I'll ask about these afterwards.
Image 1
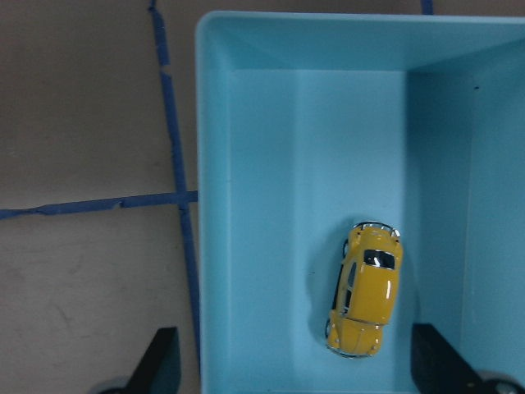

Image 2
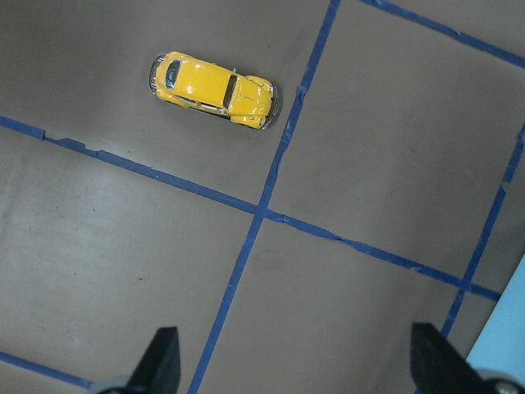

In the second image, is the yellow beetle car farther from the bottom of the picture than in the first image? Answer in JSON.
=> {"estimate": "yes"}
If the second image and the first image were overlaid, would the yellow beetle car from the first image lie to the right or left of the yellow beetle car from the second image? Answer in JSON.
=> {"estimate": "right"}
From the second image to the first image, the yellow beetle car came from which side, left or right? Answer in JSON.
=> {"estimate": "left"}
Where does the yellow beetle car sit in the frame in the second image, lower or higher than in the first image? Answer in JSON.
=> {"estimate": "higher"}
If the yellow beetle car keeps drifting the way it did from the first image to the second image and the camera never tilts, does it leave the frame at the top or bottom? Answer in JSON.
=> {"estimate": "top"}
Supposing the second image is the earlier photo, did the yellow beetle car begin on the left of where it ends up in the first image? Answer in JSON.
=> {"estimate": "yes"}
